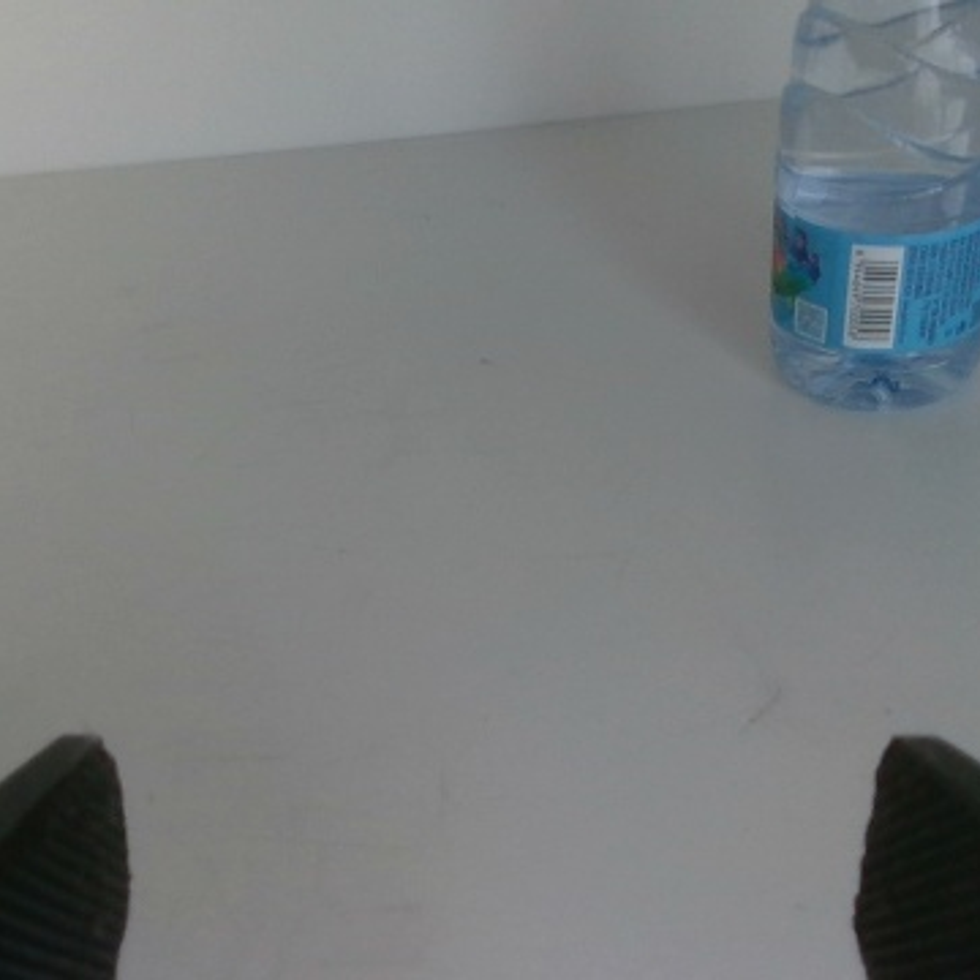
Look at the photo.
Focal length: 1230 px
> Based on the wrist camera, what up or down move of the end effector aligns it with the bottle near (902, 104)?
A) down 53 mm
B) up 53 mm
B) up 53 mm
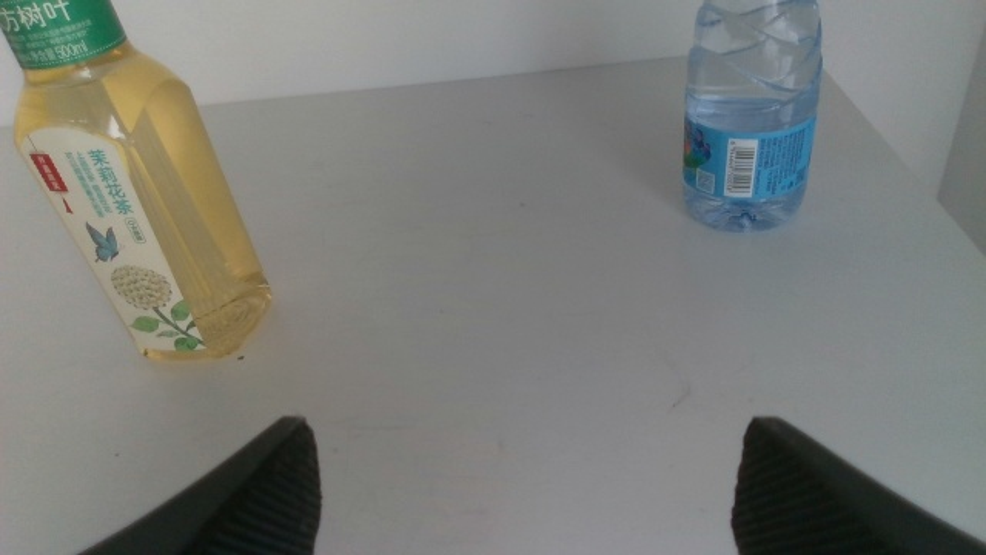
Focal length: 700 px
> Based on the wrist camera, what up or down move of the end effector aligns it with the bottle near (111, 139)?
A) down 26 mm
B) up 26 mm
B) up 26 mm
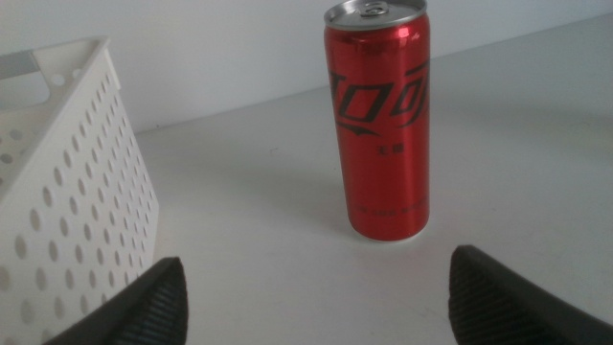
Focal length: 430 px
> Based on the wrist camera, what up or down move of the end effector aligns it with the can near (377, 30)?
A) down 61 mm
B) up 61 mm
B) up 61 mm
